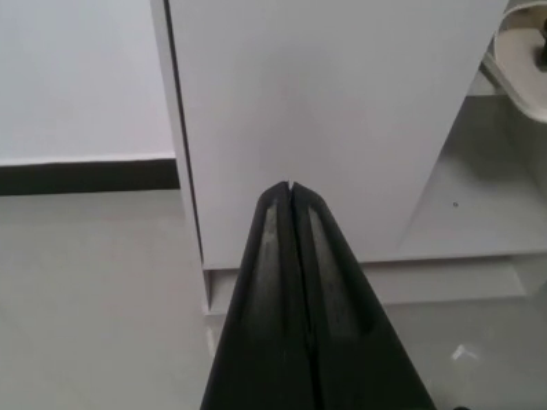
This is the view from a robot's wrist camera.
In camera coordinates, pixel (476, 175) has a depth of 71.1 centimeters.
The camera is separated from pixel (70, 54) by 64.4 centimeters.
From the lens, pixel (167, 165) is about 79.7 centimeters away.
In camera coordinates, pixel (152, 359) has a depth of 65.6 centimeters.
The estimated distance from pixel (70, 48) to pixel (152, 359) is 47.5 centimeters.
